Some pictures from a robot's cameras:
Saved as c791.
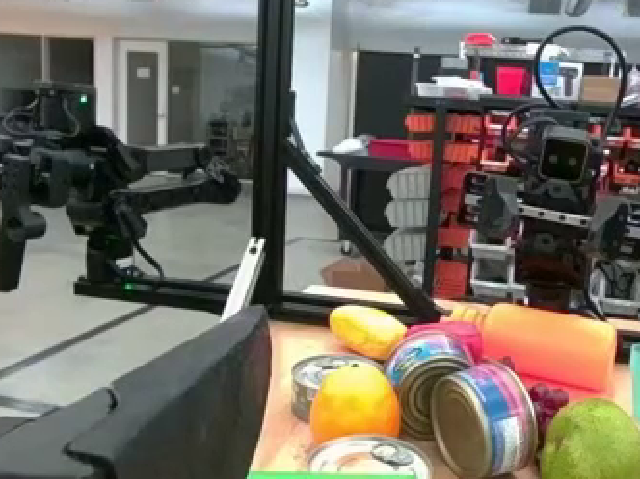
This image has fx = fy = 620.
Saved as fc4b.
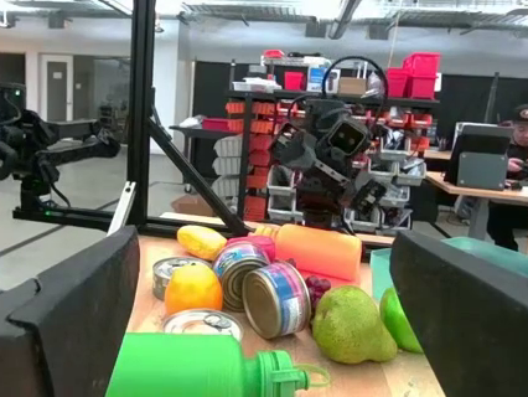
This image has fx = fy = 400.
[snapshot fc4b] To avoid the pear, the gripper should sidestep left.
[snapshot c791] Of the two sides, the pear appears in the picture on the right.
